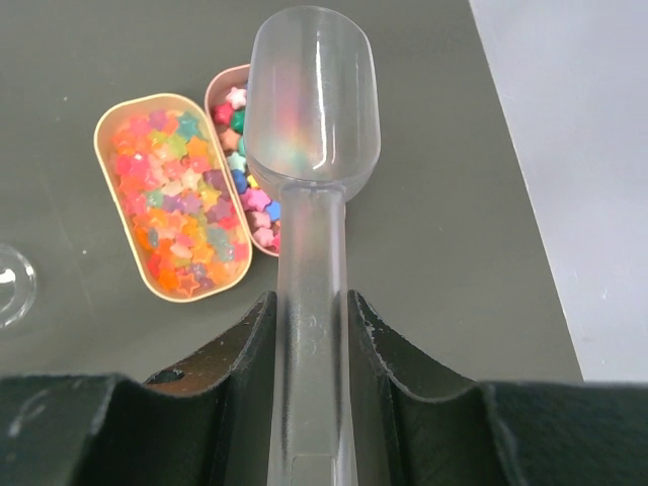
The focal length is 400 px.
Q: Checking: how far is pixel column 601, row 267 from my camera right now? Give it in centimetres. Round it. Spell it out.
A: forty-five centimetres
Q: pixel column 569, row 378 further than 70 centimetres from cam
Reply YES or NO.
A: NO
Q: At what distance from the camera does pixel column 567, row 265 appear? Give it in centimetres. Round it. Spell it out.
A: forty-nine centimetres
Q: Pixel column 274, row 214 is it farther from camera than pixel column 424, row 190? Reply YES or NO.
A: NO
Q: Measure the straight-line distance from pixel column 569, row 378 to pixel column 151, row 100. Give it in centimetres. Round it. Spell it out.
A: sixty centimetres
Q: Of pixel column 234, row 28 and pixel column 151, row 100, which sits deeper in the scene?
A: pixel column 234, row 28
